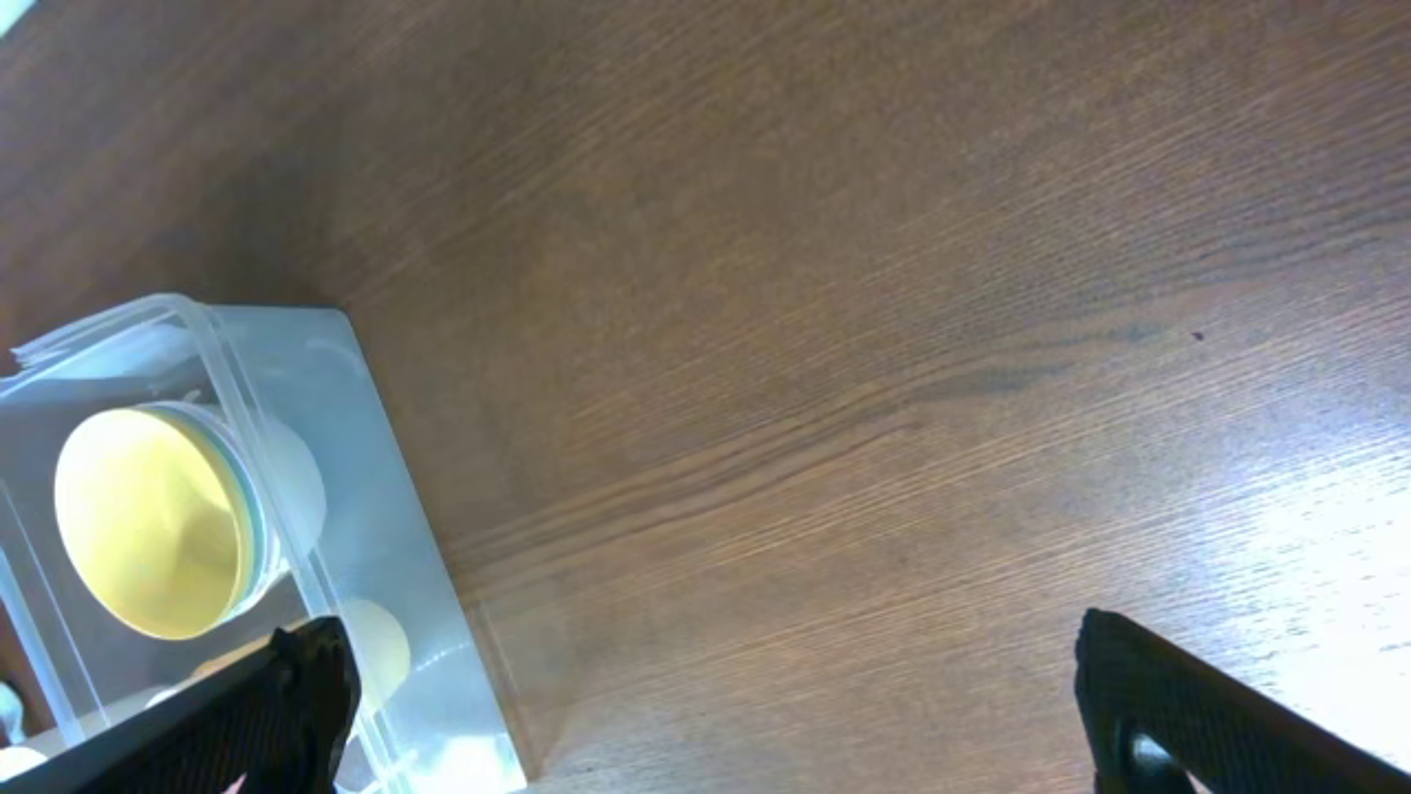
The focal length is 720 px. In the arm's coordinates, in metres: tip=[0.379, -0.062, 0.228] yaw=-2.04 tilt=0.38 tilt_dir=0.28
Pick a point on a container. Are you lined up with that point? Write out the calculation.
Container: pixel (252, 371)
Going straight down, the gripper lands at: (842, 396)
Gap right in the image ~ -0.244 m
Gap up in the image ~ 0.011 m
Image right, in the arm's axes = (cos(yaw), sin(yaw)) = (cos(-2.04), sin(-2.04)) = (-0.452, -0.892)
Image up, in the arm's axes = (-sin(yaw), cos(yaw)) = (0.892, -0.452)
Move = gap right * image right + gap up * image up = -0.244 * (-0.452, -0.892) + 0.011 * (0.892, -0.452) = (0.120, 0.213) m
Target = tip + move = (0.379, -0.062) + (0.120, 0.213) = (0.499, 0.151) m
Distance to move = sqrt(0.120**2 + 0.213**2) = 0.244 m
Lined up (within 0.02 m)? 0.244 >= 0.02, so no
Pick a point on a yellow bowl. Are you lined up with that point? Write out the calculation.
Yellow bowl: pixel (148, 497)
Going straight down, the gripper lands at: (842, 396)
Gap right in the image ~ -0.334 m
Gap up in the image ~ -0.057 m
Image right, in the arm's axes = (cos(yaw), sin(yaw)) = (cos(-2.04), sin(-2.04)) = (-0.452, -0.892)
Image up, in the arm's axes = (-sin(yaw), cos(yaw)) = (0.892, -0.452)
Move = gap right * image right + gap up * image up = -0.334 * (-0.452, -0.892) + (-0.057) * (0.892, -0.452) = (0.100, 0.324) m
Target = tip + move = (0.379, -0.062) + (0.100, 0.324) = (0.479, 0.262) m
Distance to move = sqrt(0.100**2 + 0.324**2) = 0.339 m
Lined up (within 0.02 m)? 0.339 >= 0.02, so no
